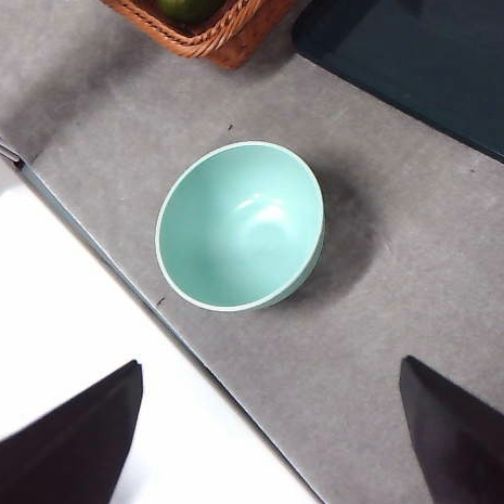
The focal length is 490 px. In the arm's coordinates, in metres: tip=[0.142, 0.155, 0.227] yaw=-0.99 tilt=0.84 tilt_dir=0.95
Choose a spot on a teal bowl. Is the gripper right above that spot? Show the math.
Teal bowl: pixel (241, 225)
Where the gripper would land: (395, 426)
Gap right in the image ~ -0.102 m
Gap up in the image ~ 0.147 m
Image right, in the arm's axes = (cos(yaw), sin(yaw)) = (cos(-0.99), sin(-0.99)) = (0.549, -0.836)
Image up, in the arm's axes = (-sin(yaw), cos(yaw)) = (0.836, 0.549)
Move = gap right * image right + gap up * image up = -0.102 * (0.549, -0.836) + 0.147 * (0.836, 0.549) = (0.067, 0.166) m
Goal = tip + move = (0.142, 0.155) + (0.067, 0.166) = (0.209, 0.321) m
Distance to move = sqrt(0.067**2 + 0.166**2) = 0.179 m
Lined up (within 0.02 m)? 0.179 >= 0.02, so no
